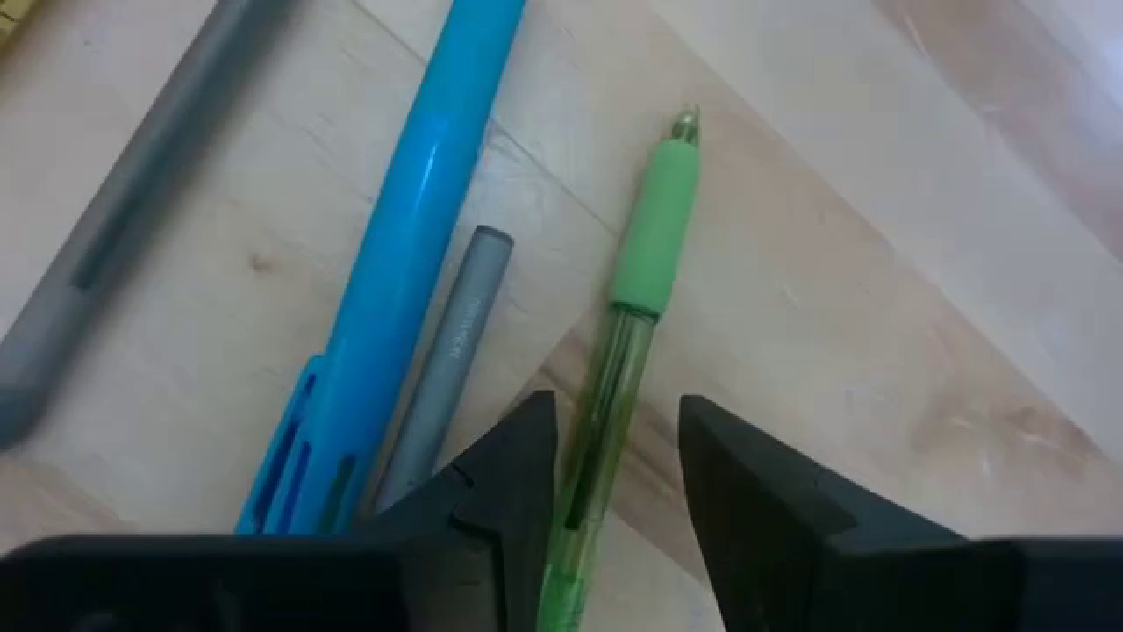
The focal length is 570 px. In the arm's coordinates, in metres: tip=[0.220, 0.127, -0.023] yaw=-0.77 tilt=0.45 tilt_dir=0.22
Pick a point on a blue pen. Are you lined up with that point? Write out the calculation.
Blue pen: pixel (400, 264)
Going straight down, the gripper lands at: (620, 417)
Error right in the picture ≈ -0.041 m
Error up in the picture ≈ 0.026 m
Picture right, in the arm's axes = (cos(yaw), sin(yaw)) = (cos(-0.77), sin(-0.77)) = (0.718, -0.696)
Picture up, in the arm's axes = (-sin(yaw), cos(yaw)) = (0.696, 0.718)
Move = error right × picture right + error up × picture up = -0.041 × (0.718, -0.696) + 0.026 × (0.696, 0.718) = (-0.011, 0.047) m
Target = tip + move = (0.220, 0.127) + (-0.011, 0.047) = (0.209, 0.174) m
Length of the move = √((-0.011)² + 0.047²) = 0.048 m
Lined up (within 0.02 m)? 0.048 ≥ 0.02, so no
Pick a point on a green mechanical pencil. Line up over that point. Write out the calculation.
Green mechanical pencil: pixel (634, 290)
Going straight down, the gripper lands at: (620, 417)
Error right in the picture ≈ 0.000 m
Error up in the picture ≈ 0.023 m
Picture right, in the arm's axes = (cos(yaw), sin(yaw)) = (cos(-0.77), sin(-0.77)) = (0.718, -0.696)
Picture up, in the arm's axes = (-sin(yaw), cos(yaw)) = (0.696, 0.718)
Move = error right × picture right + error up × picture up = 0.000 × (0.718, -0.696) + 0.023 × (0.696, 0.718) = (0.016, 0.017) m
Target = tip + move = (0.220, 0.127) + (0.016, 0.017) = (0.236, 0.144) m
Length of the move = √(0.016² + 0.017²) = 0.023 m
Already lined up (within 0.02 m)? 0.023 ≥ 0.02, so no
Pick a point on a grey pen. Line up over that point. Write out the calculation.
Grey pen: pixel (441, 360)
Going straight down, the gripper lands at: (620, 417)
Error right in the picture ≈ -0.034 m
Error up in the picture ≈ 0.012 m
Picture right, in the arm's axes = (cos(yaw), sin(yaw)) = (cos(-0.77), sin(-0.77)) = (0.718, -0.696)
Picture up, in the arm's axes = (-sin(yaw), cos(yaw)) = (0.696, 0.718)
Move = error right × picture right + error up × picture up = -0.034 × (0.718, -0.696) + 0.012 × (0.696, 0.718) = (-0.016, 0.032) m
Target = tip + move = (0.220, 0.127) + (-0.016, 0.032) = (0.204, 0.159) m
Length of the move = √((-0.016)² + 0.032²) = 0.036 m
Already lined up (within 0.02 m)? 0.036 ≥ 0.02, so no
